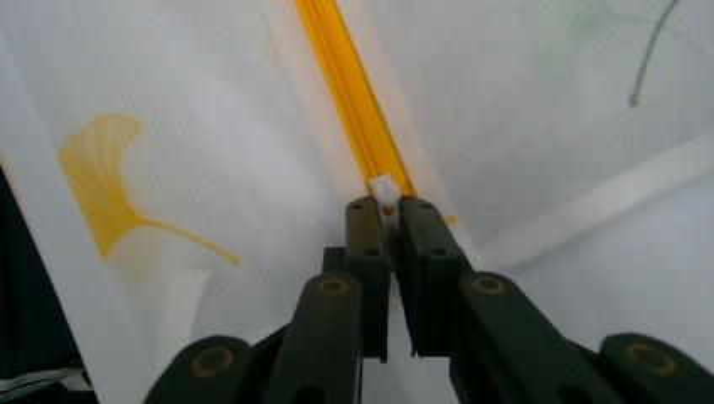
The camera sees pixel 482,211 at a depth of 4.0 inches.
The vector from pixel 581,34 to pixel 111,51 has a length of 5.7 inches.
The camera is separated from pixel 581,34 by 4.4 inches.
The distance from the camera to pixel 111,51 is 4.4 inches.
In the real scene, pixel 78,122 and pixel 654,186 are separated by 7.1 inches, point to point.
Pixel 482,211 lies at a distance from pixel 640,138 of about 2.4 inches.
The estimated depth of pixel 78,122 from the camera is 4.4 inches.
